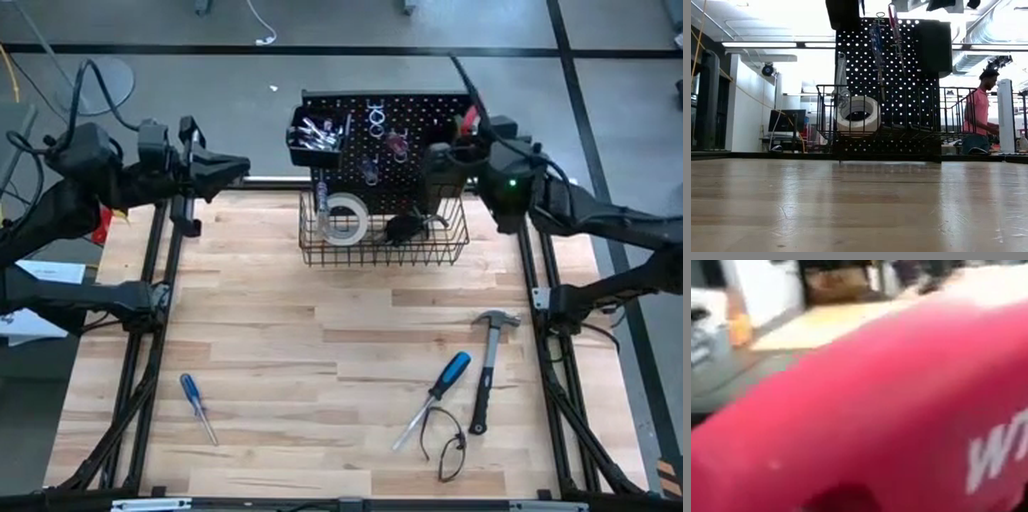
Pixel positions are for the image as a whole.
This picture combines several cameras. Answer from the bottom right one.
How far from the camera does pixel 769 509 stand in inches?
2.15

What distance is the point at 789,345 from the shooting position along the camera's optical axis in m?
2.28

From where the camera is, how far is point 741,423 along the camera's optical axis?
5.8cm

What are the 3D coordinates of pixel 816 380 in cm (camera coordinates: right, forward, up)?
(-0.5, 6.0, 0.1)

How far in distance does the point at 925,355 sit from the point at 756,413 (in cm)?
2.0

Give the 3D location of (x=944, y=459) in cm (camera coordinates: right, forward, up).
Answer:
(1.0, 6.1, -0.9)

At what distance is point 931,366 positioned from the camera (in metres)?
0.06

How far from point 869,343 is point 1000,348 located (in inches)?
0.59

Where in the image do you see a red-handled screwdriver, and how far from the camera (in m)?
(909, 439), 0.058 m

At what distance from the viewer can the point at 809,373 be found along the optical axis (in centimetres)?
6.1

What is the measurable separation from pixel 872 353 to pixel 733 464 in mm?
19

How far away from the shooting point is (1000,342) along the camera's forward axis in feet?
0.20

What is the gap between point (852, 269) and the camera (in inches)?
125.25

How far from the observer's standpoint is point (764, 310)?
5.58m
